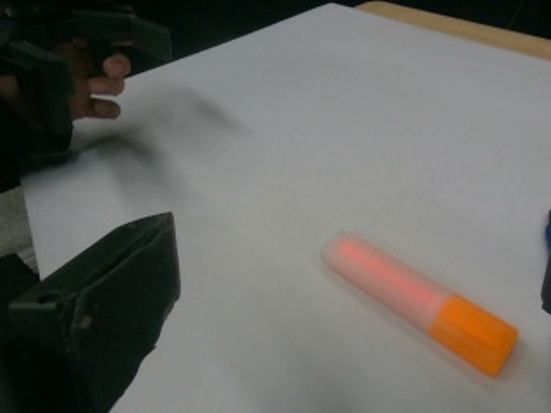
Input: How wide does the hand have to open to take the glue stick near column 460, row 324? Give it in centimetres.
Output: It measures about 2.5 cm.
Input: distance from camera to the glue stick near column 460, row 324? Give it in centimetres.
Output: Depth: 18.5 cm.
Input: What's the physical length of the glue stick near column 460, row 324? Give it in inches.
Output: 4.4 in, roughly.
